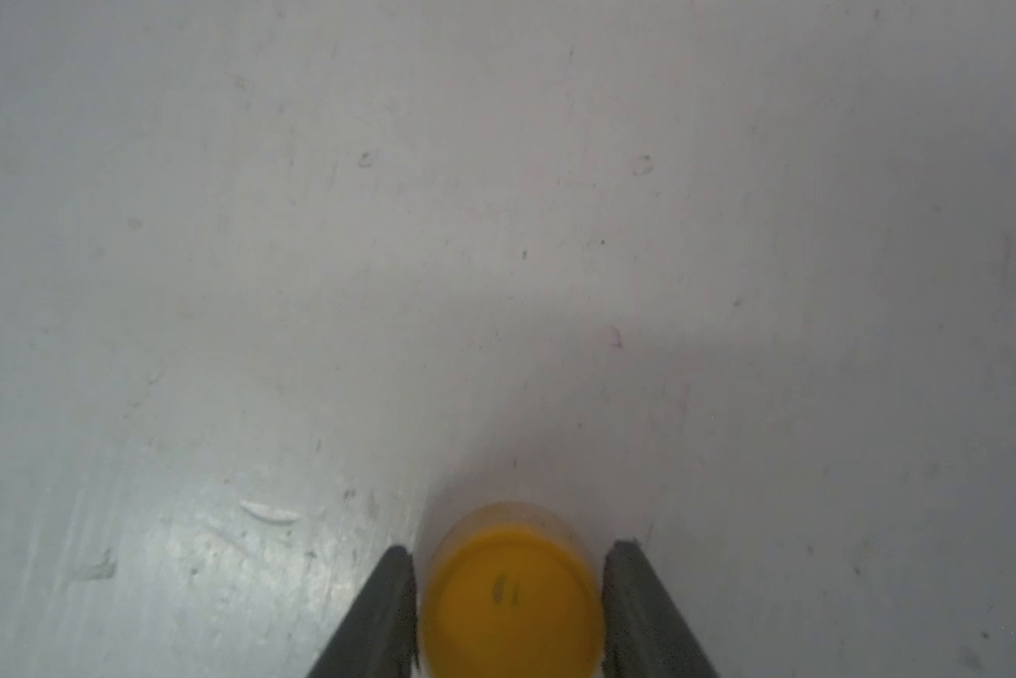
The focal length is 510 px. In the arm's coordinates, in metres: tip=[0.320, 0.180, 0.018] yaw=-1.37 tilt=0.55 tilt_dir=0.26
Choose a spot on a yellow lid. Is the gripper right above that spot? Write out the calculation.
Yellow lid: pixel (509, 616)
Going straight down, the gripper lands at: (510, 575)
Gap right in the picture ≈ -0.001 m
Gap up in the picture ≈ -0.003 m
Picture right, in the arm's axes = (cos(yaw), sin(yaw)) = (cos(-1.37), sin(-1.37)) = (0.199, -0.980)
Picture up, in the arm's axes = (-sin(yaw), cos(yaw)) = (0.980, 0.199)
Move = gap right · picture right + gap up · picture up = -0.001 · (0.199, -0.980) + (-0.003) · (0.980, 0.199) = (-0.003, 0.000) m
Goal = tip + move = (0.320, 0.180) + (-0.003, 0.000) = (0.317, 0.180) m
Length of the move = √((-0.003)² + 0.000²) = 0.003 m
Lined up (within 0.02 m)? 0.003 < 0.02, so yes
